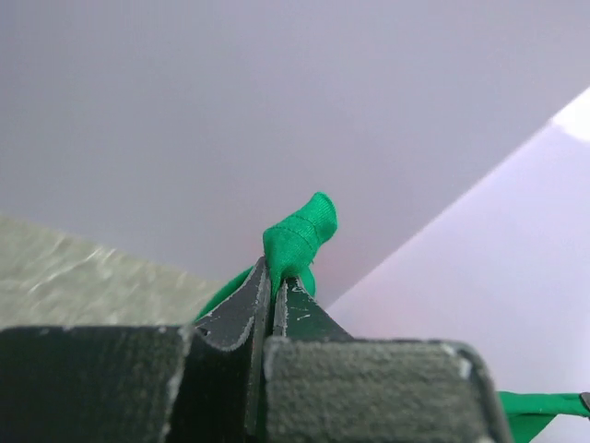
Along the optical axis, the point at (320, 143) is offset behind the point at (192, 89) by 14.3 centimetres.
The distance between the lens and the point at (50, 173) is 64.8 centimetres.
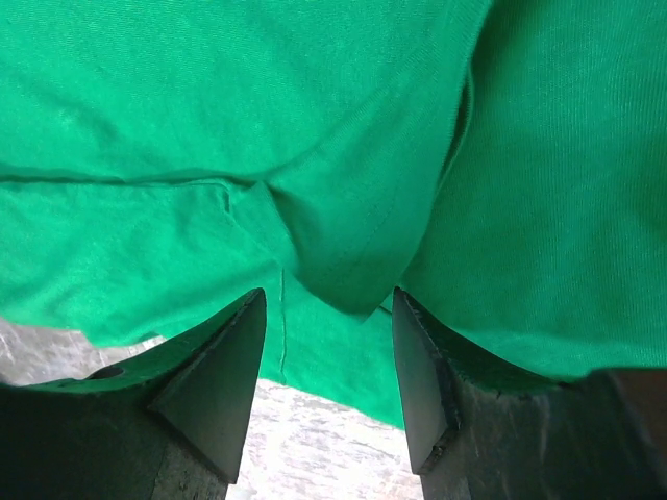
Along the optical axis, the point at (331, 453) is offset behind the point at (360, 67) by 12.7 centimetres.
The distance between the lens and the point at (600, 67) is 10.4 centimetres.
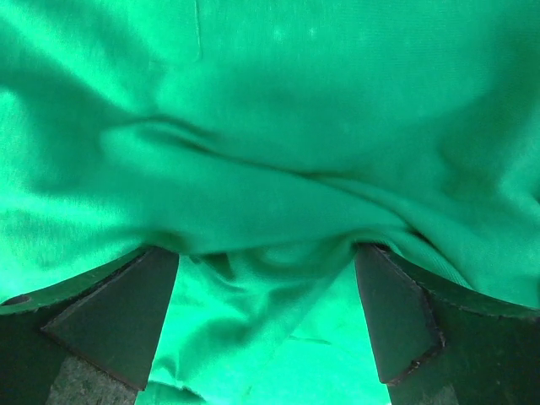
Along the optical axis, the point at (45, 278) is offset behind the point at (196, 53) by 2.4 centimetres.
The distance between the lens and the point at (197, 168) is 12.3 centimetres.
